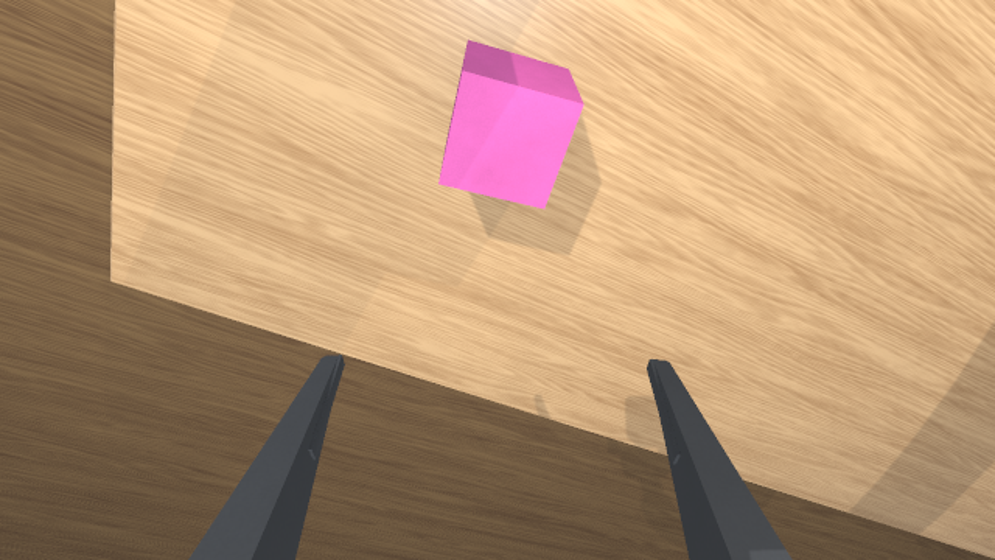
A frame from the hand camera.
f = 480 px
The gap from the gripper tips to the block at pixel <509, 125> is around 5.3 in.
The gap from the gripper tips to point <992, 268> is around 17.3 in.
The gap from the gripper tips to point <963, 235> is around 15.6 in.
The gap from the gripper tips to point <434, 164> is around 7.7 in.
